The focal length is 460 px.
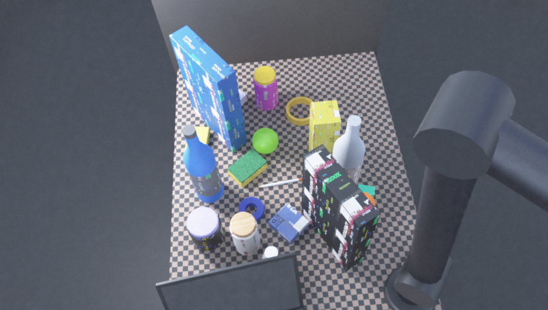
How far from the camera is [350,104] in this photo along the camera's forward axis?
55.79 inches

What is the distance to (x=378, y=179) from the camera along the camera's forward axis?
1280 mm

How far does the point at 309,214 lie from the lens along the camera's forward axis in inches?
46.90

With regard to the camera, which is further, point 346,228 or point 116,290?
point 116,290

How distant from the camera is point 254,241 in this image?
1114 millimetres

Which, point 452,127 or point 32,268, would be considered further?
point 32,268

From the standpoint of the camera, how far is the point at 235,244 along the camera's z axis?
1.140m

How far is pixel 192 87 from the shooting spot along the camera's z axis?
4.186 feet

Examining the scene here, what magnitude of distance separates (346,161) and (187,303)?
1.602 feet

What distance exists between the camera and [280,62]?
151.8 centimetres

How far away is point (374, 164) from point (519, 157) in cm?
77.3

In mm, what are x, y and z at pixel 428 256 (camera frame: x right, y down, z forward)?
(276, 182, 822)

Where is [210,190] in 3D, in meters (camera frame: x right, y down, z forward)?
(-0.167, 0.092, 1.203)

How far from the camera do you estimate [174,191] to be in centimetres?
128.7

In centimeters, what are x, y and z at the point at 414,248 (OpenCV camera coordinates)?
(25.9, 17.3, 84.7)

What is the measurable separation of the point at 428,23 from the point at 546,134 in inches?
36.33

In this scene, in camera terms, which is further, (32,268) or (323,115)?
(32,268)

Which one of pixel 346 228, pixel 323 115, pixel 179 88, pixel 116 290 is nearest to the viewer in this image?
pixel 346 228

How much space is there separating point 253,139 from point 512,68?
1.897 meters

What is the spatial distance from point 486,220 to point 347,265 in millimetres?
1254

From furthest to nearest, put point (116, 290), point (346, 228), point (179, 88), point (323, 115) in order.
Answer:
1. point (116, 290)
2. point (179, 88)
3. point (323, 115)
4. point (346, 228)

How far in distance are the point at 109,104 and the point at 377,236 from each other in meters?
1.836

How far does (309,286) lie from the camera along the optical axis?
44.64 inches
